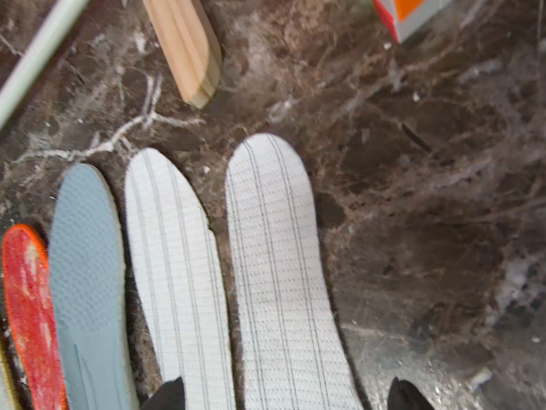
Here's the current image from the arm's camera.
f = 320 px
**Question:** How far forward along the tool axis does the red-orange insole at (25, 260) sit relative to the gripper's fingertips?
1) 5.3 cm
2) 16.3 cm
3) 9.3 cm
4) 28.8 cm
**Answer:** 2

**Question:** To center the gripper on the red-orange insole at (25, 260), go left or right?
1) left
2) right
**Answer:** 1

